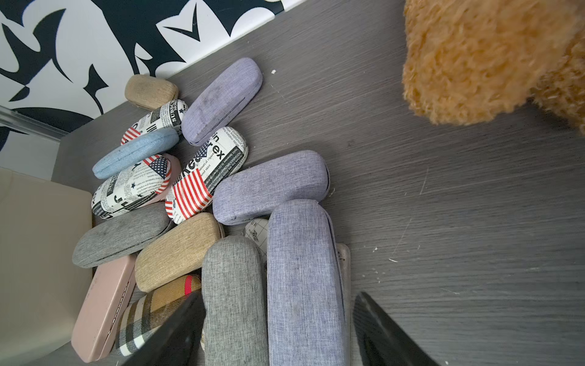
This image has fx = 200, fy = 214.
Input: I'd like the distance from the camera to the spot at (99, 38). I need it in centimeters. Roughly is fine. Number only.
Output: 41
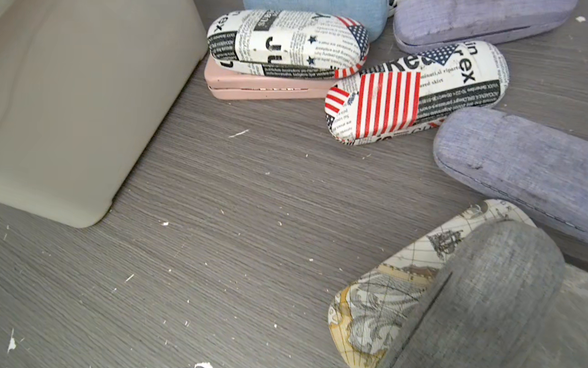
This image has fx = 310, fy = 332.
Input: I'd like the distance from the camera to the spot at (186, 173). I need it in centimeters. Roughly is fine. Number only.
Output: 34
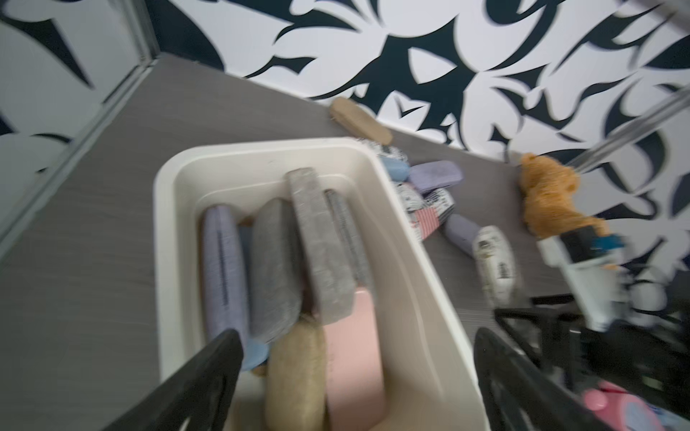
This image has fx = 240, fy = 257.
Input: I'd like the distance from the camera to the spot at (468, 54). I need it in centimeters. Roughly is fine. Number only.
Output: 53
